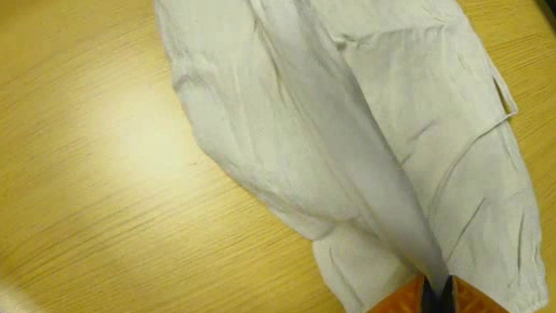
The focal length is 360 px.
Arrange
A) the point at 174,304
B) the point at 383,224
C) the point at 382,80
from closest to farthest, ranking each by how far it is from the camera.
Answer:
the point at 383,224 → the point at 174,304 → the point at 382,80

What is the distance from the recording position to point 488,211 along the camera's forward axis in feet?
0.835

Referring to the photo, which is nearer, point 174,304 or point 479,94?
point 174,304

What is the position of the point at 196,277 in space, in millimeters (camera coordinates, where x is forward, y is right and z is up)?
(230, -66, -94)

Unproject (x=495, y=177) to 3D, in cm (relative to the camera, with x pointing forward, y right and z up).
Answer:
(26.2, 19.2, -2.4)

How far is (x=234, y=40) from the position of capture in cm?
25.1

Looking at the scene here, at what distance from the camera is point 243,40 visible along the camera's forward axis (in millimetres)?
250

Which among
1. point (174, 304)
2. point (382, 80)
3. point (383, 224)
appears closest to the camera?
point (383, 224)

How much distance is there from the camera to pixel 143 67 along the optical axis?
261mm

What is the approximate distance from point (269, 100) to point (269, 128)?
0.023 metres

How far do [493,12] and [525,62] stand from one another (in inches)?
3.17

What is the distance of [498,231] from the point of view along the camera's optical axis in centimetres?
25.0

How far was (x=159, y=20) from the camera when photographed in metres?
0.262

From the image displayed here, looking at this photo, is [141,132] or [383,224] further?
[141,132]

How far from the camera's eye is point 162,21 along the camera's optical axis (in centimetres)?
26.0

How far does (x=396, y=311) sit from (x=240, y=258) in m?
0.143

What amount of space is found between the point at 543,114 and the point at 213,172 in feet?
1.114

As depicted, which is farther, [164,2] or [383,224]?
[164,2]

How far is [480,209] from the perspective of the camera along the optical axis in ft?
0.836

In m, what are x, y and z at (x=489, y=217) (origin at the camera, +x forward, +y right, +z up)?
(0.253, 0.178, -0.064)

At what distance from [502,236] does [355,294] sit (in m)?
0.150

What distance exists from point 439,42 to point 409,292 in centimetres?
27.4

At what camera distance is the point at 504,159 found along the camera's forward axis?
267 millimetres
